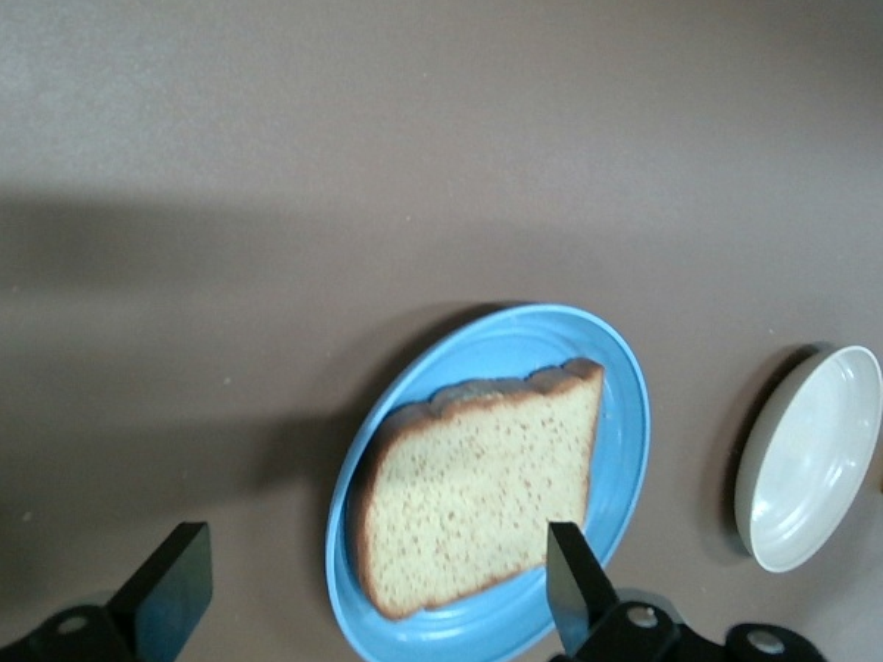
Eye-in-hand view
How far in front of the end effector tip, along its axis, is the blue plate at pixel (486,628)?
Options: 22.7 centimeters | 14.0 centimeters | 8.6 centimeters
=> 14.0 centimeters
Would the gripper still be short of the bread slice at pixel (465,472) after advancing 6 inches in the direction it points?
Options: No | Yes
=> No
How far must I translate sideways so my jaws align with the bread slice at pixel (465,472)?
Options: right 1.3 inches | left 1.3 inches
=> right 1.3 inches
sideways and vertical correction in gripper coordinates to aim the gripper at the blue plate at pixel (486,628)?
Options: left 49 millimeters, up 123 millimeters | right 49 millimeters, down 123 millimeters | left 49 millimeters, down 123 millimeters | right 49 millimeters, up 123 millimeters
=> right 49 millimeters, down 123 millimeters
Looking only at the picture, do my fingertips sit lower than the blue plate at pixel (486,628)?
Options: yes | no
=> no
